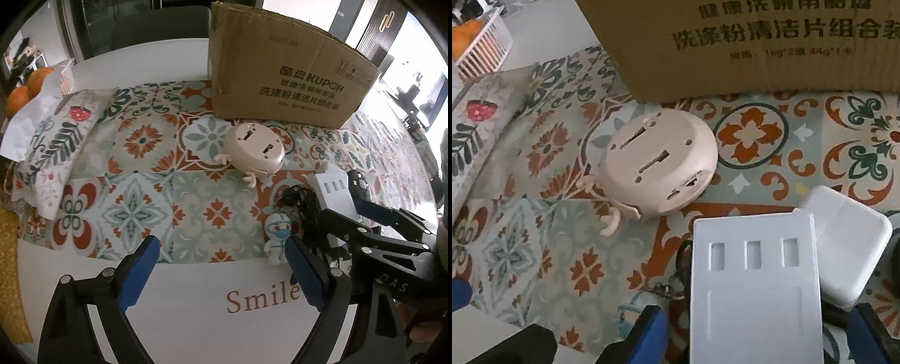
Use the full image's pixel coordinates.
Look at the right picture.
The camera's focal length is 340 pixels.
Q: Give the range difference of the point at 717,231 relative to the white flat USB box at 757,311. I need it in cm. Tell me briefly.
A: 2.0 centimeters more distance.
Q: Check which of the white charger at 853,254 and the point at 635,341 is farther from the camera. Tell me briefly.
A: I think the white charger at 853,254.
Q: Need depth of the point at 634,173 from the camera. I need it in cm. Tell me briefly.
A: I'd estimate 18.0 centimeters.
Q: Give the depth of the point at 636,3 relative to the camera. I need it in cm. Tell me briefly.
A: The depth is 17.2 centimeters.
